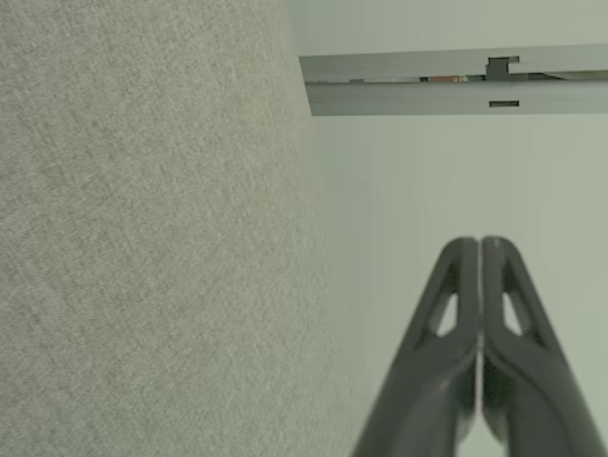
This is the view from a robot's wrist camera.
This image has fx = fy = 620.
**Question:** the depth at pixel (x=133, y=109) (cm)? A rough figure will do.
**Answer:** 24cm.

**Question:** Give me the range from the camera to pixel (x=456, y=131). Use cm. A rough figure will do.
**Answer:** 70cm.

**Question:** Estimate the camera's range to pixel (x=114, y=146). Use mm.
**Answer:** 227mm.

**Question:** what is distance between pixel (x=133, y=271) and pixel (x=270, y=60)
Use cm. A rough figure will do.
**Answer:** 16cm.

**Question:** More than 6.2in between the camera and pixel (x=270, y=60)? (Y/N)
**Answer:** Y.

